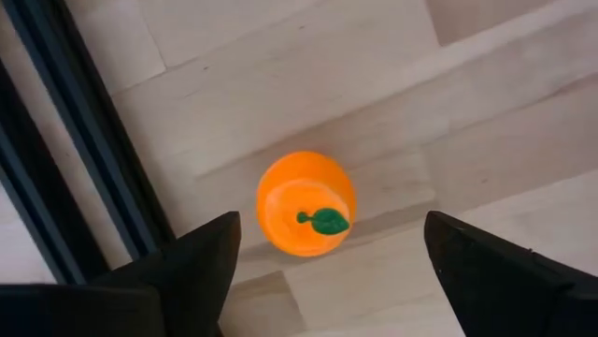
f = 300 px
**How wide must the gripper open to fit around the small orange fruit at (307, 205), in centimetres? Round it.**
4 centimetres

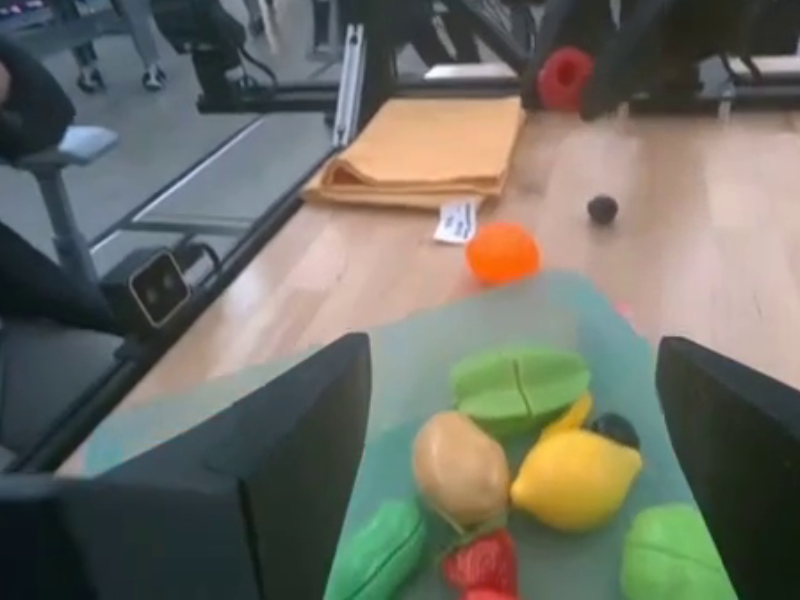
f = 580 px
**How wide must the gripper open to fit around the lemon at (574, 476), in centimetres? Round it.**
5 centimetres

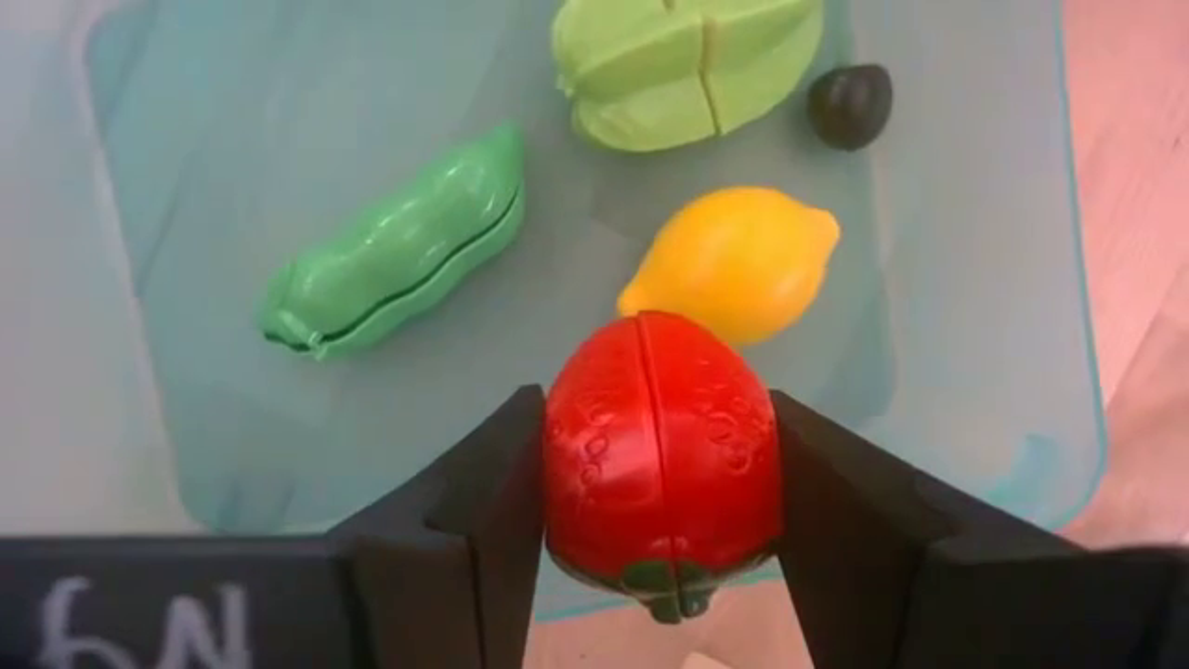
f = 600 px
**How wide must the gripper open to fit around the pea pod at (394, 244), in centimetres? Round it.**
3 centimetres

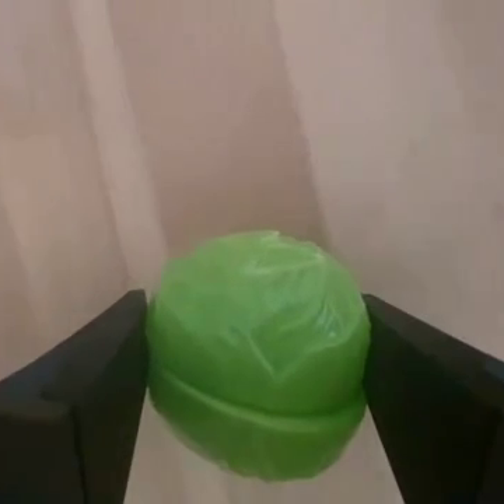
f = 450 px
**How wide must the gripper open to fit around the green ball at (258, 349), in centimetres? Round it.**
4 centimetres

